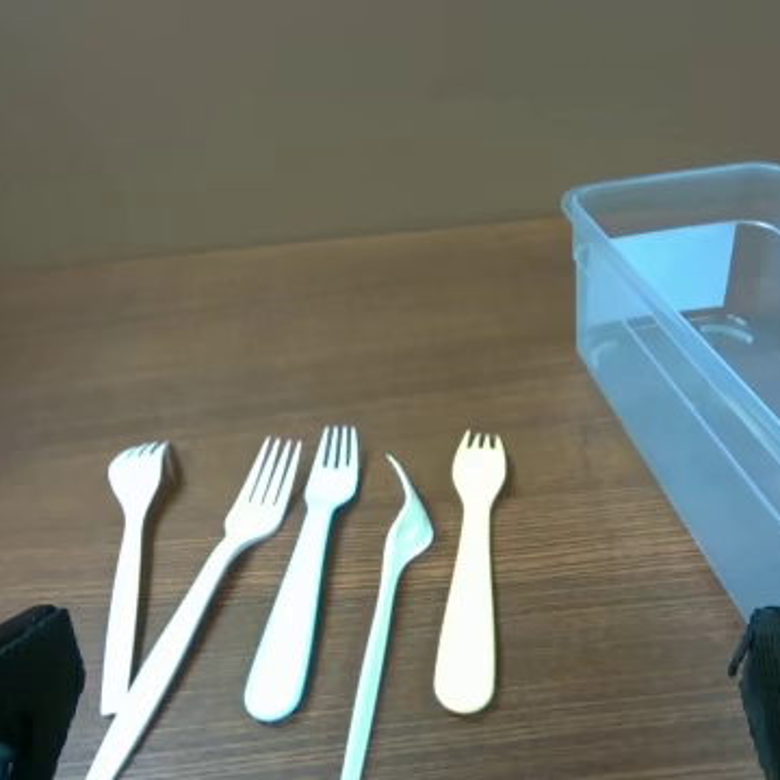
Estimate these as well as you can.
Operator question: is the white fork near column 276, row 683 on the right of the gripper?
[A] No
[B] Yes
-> A
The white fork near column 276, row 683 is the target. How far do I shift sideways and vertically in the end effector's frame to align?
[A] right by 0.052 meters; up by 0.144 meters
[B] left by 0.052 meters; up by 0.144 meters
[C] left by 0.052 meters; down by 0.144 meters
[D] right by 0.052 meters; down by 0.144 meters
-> C
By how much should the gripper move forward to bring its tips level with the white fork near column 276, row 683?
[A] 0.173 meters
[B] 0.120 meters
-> B
